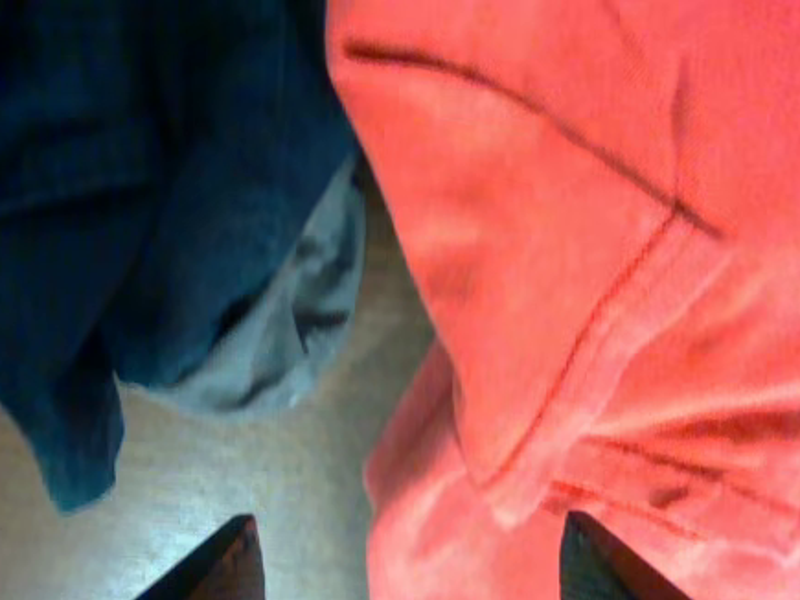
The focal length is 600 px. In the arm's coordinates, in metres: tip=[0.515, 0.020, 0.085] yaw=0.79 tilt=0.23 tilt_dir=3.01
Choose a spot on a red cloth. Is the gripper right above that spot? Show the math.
Red cloth: pixel (690, 177)
Spot straight below the gripper: (451, 374)
Gap right in the image ≈ 0.055 m
Gap up in the image ≈ 0.056 m
Image right, in the arm's axes = (cos(yaw), sin(yaw)) = (cos(0.79), sin(0.79)) = (0.704, 0.710)
Image up, in the arm's axes = (-sin(yaw), cos(yaw)) = (-0.710, 0.704)
Move = gap right × image right + gap up × image up = 0.055 × (0.704, 0.710) + 0.056 × (-0.710, 0.704) = (-0.001, 0.078) m
New position = tip + move = (0.515, 0.020) + (-0.001, 0.078) = (0.514, 0.098) m
Length of the move = √((-0.001)² + 0.078²) = 0.078 m
Lined up (within 0.02 m)? 0.078 ≥ 0.02, so no
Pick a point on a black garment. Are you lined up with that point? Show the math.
Black garment: pixel (89, 148)
Spot straight below the gripper: (451, 374)
Gap right in the image ≈ -0.063 m
Gap up in the image ≈ 0.061 m
Image right, in the arm's axes = (cos(yaw), sin(yaw)) = (cos(0.79), sin(0.79)) = (0.704, 0.710)
Image up, in the arm's axes = (-sin(yaw), cos(yaw)) = (-0.710, 0.704)
Move = gap right × image right + gap up × image up = -0.063 × (0.704, 0.710) + 0.061 × (-0.710, 0.704) = (-0.088, -0.002) m
New position = tip + move = (0.515, 0.020) + (-0.088, -0.002) = (0.427, 0.018) m
Length of the move = √((-0.088)² + (-0.002)²) = 0.088 m
Lined up (within 0.02 m)? 0.088 ≥ 0.02, so no
